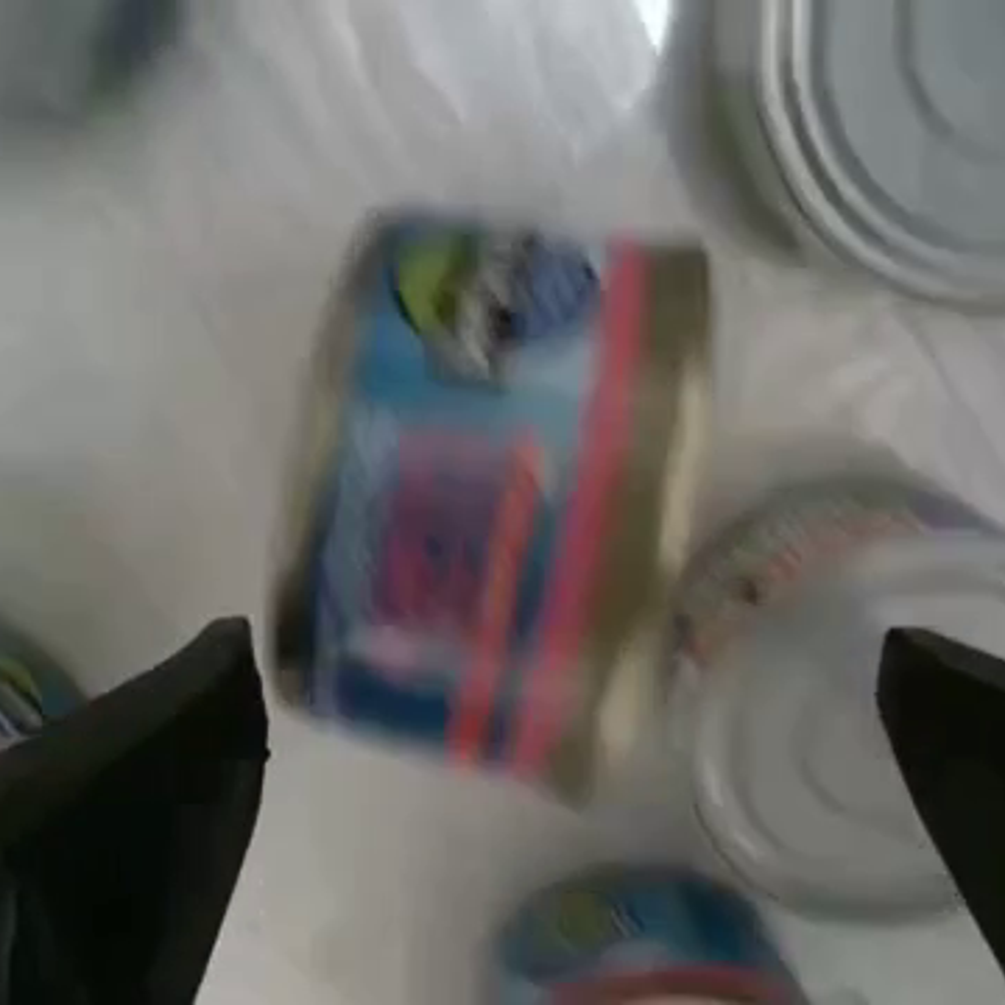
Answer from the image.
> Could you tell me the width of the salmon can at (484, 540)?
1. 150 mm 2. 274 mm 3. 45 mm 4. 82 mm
3
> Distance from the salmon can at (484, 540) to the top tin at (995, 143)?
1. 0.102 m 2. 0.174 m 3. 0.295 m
1
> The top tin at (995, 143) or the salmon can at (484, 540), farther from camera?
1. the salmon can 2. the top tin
2
